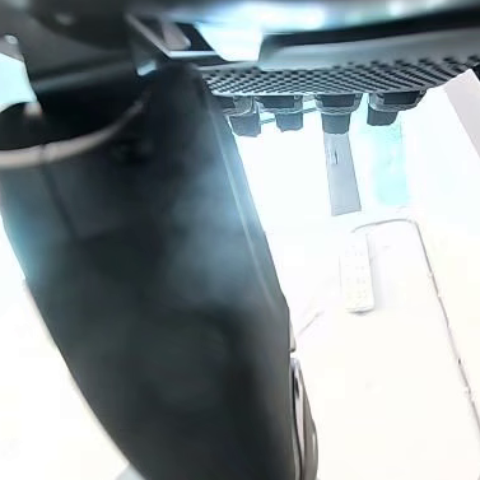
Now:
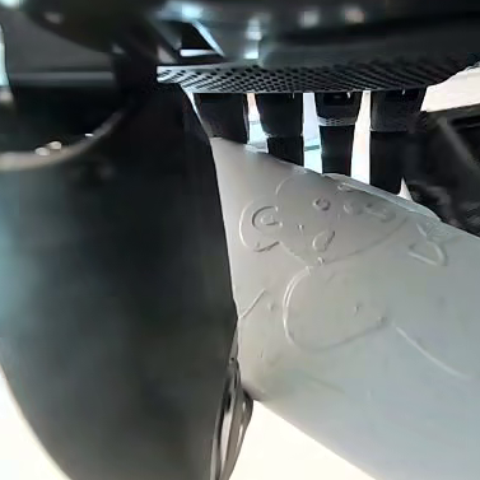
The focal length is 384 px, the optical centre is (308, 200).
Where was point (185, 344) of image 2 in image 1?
on the gripper
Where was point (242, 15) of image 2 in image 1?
on the gripper
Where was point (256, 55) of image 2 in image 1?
on the gripper
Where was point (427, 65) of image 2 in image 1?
on the gripper
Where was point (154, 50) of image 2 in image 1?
on the gripper
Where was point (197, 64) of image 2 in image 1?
on the gripper
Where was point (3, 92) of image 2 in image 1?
on the gripper
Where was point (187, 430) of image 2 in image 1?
on the gripper
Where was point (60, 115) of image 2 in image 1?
on the gripper
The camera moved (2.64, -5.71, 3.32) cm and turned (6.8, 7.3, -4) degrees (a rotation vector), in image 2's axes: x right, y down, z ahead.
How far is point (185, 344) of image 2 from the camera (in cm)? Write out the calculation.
Same point in image 1: it moves with the camera, so can't triangulate
Depth ≈ 5.7 cm
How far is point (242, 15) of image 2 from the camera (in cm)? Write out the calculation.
Same point in image 1: it moves with the camera, so can't triangulate
Depth ≈ 5.0 cm
